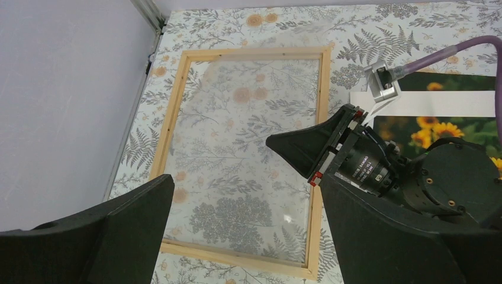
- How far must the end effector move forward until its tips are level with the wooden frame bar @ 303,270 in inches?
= 1.0
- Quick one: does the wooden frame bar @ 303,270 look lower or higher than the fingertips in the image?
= lower
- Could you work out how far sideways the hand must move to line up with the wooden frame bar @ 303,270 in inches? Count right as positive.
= 3.4
